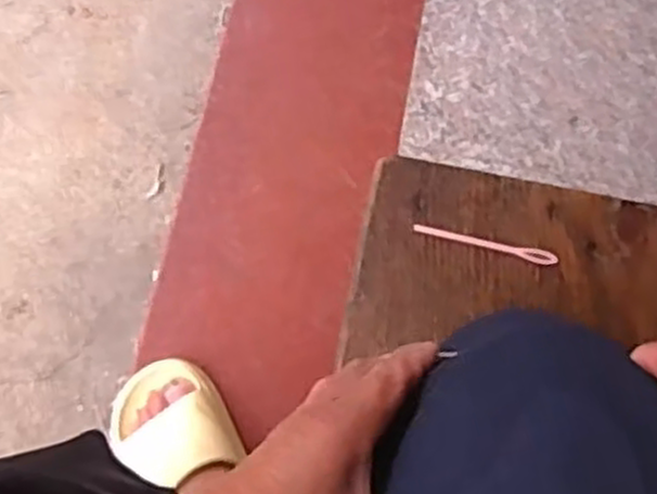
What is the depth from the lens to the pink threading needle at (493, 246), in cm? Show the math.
Opposite edges: (412, 225), (558, 263)
True span across the view ≈ 8.2 cm
Apparent span = √((558 − 412)² + (263 − 225)²) = 151 px
Focal length ≈ 840 px
Distance = focal length × true span / apparent span = 840 × 8.2 / 151 = 45.6 cm
